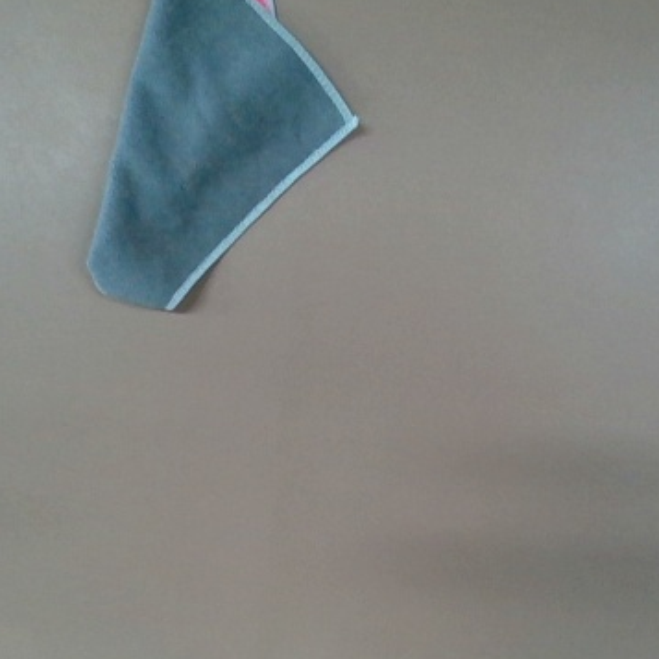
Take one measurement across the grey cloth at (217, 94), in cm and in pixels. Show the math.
Actual size ≈ 18.6 cm
Endpoints: (100, 213), (283, 28)
Size in the image = √((283 - 100)² + (213 - 28)²) = 260 px
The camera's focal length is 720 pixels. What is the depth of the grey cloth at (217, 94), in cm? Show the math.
Depth = focal length · actual size / size in the image = 720 · 18.6 / 260 = 51.5 cm
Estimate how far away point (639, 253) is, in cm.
53.8
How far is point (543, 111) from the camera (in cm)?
51.6
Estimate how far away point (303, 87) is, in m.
0.510
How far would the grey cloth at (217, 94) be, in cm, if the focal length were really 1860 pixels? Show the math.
Depth = focal length · actual size / size in the image = 1860 · 18.6 / 260 = 133.1 cm
